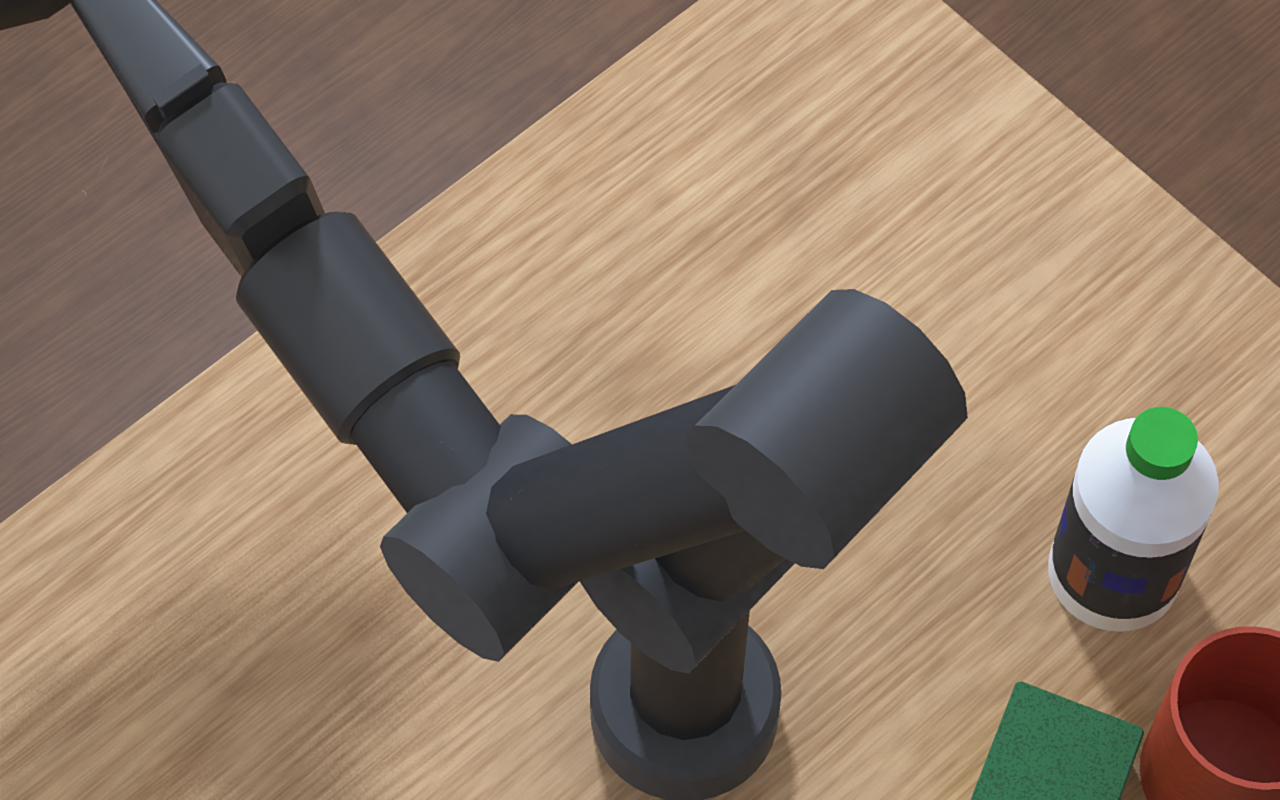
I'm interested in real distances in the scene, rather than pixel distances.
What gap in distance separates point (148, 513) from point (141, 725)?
0.111 m

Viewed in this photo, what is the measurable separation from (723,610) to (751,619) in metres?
0.214

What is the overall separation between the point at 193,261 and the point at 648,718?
3.551 ft

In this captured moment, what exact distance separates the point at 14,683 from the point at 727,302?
0.401 m

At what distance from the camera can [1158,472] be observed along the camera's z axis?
125.1 centimetres

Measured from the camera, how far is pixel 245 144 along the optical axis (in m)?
1.117

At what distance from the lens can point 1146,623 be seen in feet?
4.465

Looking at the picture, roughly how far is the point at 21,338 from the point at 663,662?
1184mm

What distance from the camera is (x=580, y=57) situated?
7.799 feet

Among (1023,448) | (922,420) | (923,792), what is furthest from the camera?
(1023,448)

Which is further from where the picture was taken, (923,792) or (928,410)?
(923,792)

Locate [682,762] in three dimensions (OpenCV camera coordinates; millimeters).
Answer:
(19, 165, 1293)

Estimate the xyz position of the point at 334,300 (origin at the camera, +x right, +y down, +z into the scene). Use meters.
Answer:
(-0.122, -0.040, 1.130)

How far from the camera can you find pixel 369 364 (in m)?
1.123

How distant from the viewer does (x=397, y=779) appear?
1325 millimetres

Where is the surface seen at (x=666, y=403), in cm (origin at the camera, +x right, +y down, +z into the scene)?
(1.3, 0.2, 142.0)

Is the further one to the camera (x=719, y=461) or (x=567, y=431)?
(x=567, y=431)

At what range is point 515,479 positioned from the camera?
109.6 cm

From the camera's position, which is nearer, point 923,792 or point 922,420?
point 922,420

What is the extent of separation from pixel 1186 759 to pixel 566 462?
0.351m

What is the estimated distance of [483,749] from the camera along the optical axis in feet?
4.372

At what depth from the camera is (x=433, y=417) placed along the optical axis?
1.121 metres

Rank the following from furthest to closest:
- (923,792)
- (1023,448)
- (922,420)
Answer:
(1023,448) > (923,792) > (922,420)
